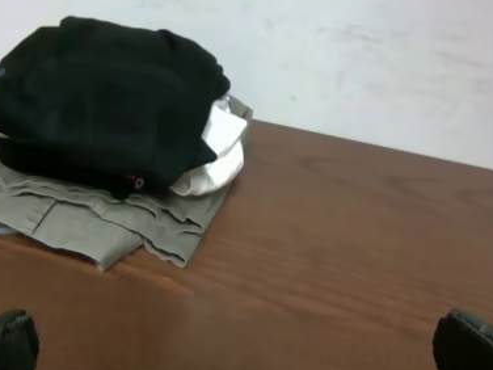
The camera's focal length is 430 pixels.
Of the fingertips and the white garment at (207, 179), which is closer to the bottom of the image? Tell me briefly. The fingertips are closer to the bottom edge than the white garment at (207, 179).
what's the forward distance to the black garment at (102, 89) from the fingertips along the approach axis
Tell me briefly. Approx. 27.6 centimeters.
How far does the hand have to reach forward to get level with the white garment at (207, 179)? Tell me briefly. Something like 26.8 centimeters.
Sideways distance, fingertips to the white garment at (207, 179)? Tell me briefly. Around 2.9 centimeters left.
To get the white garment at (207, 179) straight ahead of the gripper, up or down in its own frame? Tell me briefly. Shift down.
